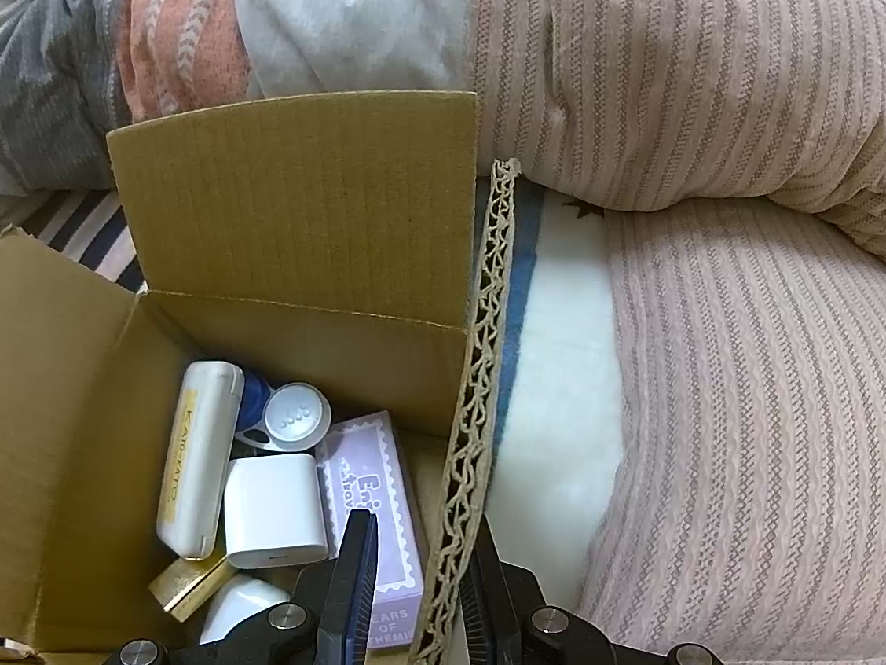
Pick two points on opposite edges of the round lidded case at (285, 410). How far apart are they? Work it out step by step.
True span: about 3.2 cm
Opposite edges: (278, 452), (291, 382)
Span in the image = sqrt((291 - 278)^2 + (452 - 382)^2) = 71 px
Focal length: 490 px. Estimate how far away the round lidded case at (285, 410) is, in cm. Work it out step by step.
Depth = focal length * true span / span in the image = 490 * 3.2 / 71 = 22.1 cm
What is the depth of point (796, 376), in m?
0.15
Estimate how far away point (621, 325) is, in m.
0.24
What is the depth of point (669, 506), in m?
0.16
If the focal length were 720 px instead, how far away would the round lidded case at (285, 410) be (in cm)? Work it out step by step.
Depth = focal length * true span / span in the image = 720 * 3.2 / 71 = 32.5 cm
